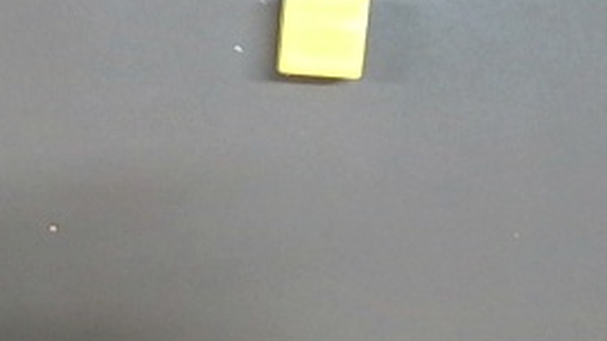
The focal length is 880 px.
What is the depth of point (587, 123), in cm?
56.7
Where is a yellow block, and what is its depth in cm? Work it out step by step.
Location: (323, 37)
Edges: (275, 32), (367, 39)
Span in pixels = √((367 − 275)² + (39 − 32)²) = 92 px
Physical span ≈ 5.5 cm
Depth = focal length × physical span / span in pixels = 880 × 5.5 / 92 = 52.6 cm
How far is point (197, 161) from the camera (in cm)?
58.0
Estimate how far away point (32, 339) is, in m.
0.61
